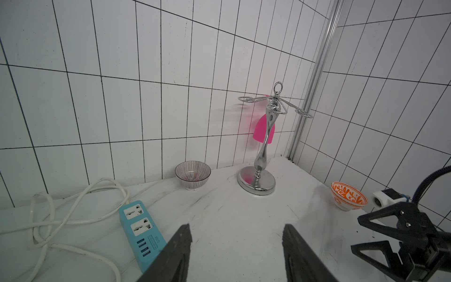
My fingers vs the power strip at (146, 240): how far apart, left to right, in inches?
My estimate is 6.7 inches left.

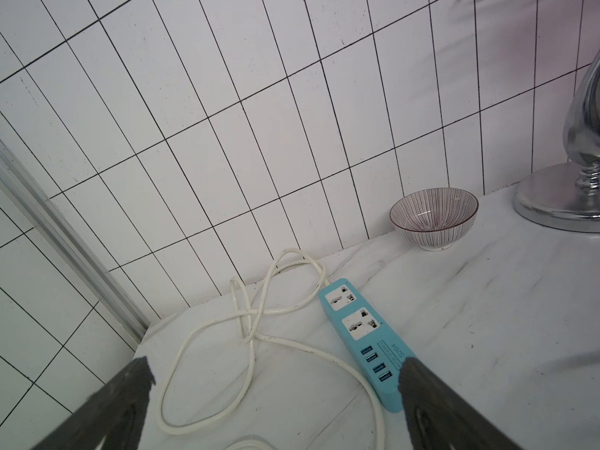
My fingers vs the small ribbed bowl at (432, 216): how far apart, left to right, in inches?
My estimate is 10.2 inches right.

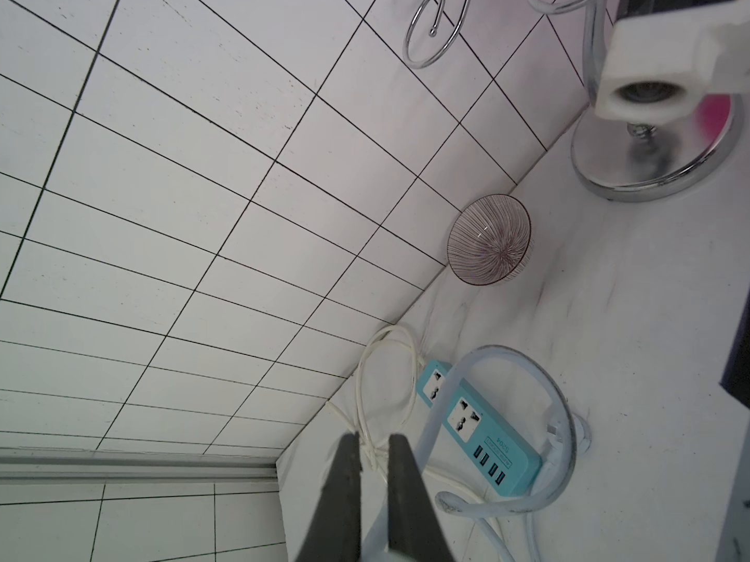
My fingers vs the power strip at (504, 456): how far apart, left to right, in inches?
My estimate is 5.3 inches right.

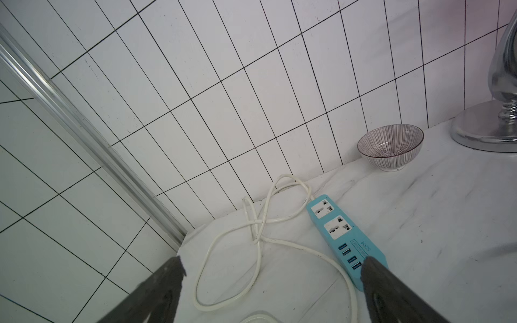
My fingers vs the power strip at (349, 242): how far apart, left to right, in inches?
My estimate is 4.5 inches right.

